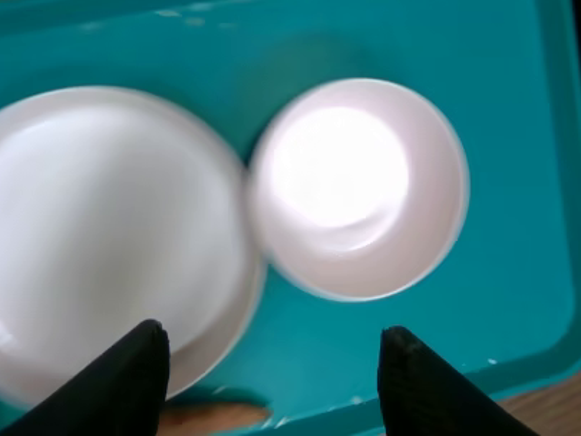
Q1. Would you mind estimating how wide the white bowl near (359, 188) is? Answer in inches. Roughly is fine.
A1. 5 in.

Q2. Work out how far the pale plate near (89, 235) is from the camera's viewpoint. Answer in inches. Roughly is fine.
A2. 11 in.

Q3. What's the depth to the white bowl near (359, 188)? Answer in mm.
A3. 292 mm.

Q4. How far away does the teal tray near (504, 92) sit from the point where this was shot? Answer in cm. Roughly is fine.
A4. 31 cm.

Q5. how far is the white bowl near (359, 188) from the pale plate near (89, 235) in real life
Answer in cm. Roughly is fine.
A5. 17 cm.

